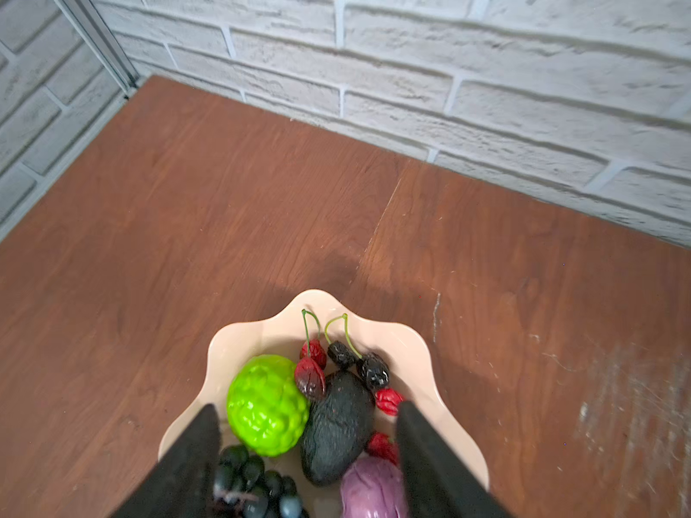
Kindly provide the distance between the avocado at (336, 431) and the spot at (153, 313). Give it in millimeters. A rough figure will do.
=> 266 millimetres
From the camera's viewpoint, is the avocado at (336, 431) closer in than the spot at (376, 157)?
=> yes
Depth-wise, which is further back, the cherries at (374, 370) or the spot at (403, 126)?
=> the spot at (403, 126)
